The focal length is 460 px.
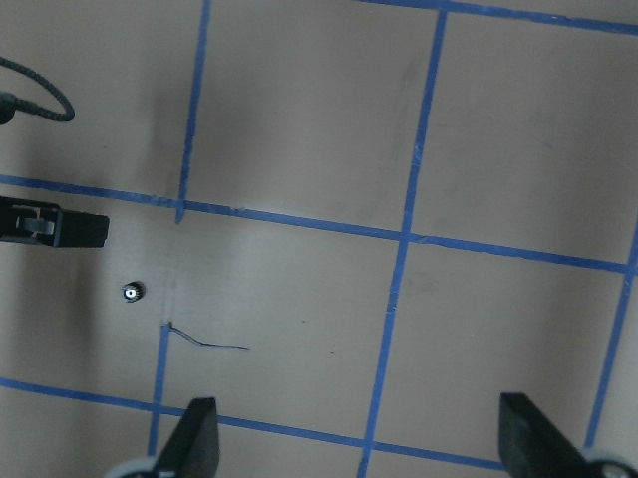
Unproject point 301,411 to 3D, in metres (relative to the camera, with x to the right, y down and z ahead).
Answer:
(-0.022, 0.197, 0.528)

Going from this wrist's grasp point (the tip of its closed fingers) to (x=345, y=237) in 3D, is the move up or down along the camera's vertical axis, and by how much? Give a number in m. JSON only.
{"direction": "up", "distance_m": 0.059}

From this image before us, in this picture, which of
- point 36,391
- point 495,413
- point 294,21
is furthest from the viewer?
point 36,391

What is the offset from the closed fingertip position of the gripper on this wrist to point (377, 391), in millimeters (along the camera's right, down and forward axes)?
(51, 114, 359)

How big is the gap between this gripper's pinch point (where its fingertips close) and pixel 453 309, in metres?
0.367

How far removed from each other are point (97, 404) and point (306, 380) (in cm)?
25.1

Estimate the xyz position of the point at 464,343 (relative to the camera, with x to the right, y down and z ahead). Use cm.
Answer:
(15.6, 11.4, 50.6)

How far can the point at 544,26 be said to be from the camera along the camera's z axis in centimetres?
46.4

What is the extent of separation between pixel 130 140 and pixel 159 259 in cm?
13.4

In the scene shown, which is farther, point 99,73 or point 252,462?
point 252,462

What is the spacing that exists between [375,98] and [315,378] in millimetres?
314

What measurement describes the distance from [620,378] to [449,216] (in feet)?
0.844

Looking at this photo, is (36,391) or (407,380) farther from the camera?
(36,391)

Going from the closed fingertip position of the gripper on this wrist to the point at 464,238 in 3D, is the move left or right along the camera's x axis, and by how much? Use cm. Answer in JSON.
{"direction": "right", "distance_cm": 14.0}

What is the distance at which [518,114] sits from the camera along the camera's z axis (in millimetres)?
475

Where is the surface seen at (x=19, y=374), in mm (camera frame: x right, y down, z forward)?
(-359, 162, 548)

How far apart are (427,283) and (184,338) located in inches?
10.97

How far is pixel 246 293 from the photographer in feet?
1.696

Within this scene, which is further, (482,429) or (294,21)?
(482,429)

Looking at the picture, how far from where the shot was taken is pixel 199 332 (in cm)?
52.6

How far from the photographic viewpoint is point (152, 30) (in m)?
0.492

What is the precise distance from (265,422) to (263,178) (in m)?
0.278

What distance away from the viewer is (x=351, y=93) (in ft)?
1.590

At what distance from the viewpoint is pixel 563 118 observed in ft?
1.551

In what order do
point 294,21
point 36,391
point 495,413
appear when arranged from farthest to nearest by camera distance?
point 36,391, point 495,413, point 294,21

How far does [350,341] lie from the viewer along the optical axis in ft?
1.689

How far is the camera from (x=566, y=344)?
49.8 cm
